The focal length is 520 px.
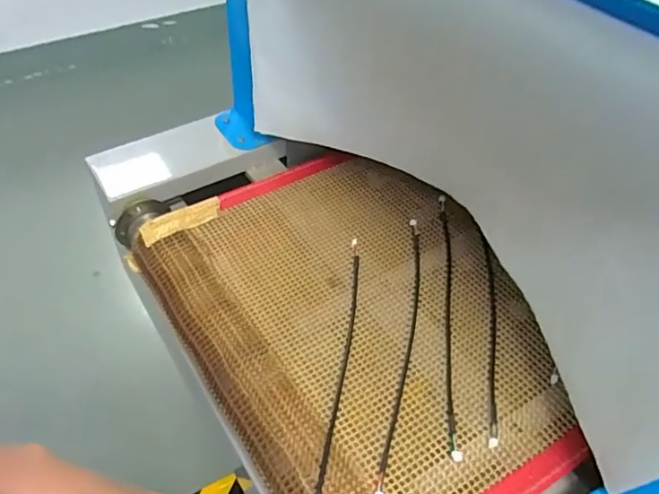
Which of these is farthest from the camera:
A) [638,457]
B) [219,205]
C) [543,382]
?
[219,205]

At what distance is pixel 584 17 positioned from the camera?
0.824ft

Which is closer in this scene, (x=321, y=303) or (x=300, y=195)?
(x=321, y=303)

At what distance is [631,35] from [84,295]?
8.387 feet

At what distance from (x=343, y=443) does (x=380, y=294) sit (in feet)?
0.493

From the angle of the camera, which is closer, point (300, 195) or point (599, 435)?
point (599, 435)

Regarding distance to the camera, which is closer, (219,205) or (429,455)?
(429,455)

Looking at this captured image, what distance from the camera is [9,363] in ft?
7.645

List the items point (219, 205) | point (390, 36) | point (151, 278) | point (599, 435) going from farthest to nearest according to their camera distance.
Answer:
point (219, 205)
point (151, 278)
point (390, 36)
point (599, 435)

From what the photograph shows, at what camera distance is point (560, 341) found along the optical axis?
0.392 m

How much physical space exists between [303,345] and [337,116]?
0.722ft

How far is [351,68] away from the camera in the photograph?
44.5 centimetres

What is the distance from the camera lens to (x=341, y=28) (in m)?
0.417

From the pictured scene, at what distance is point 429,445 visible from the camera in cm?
38.3

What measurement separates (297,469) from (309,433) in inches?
1.14

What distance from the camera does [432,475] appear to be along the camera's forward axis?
14.47 inches

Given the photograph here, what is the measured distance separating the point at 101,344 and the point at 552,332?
2.525m

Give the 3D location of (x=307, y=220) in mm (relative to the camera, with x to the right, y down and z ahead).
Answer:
(-24, -27, 537)

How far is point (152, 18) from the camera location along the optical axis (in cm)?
206.2

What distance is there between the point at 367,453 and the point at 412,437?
38 millimetres

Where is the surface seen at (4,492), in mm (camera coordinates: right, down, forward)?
(-224, 169, 322)

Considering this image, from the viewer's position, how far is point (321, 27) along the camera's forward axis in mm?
441

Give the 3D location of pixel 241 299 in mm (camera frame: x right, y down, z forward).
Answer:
(-80, 47, 462)
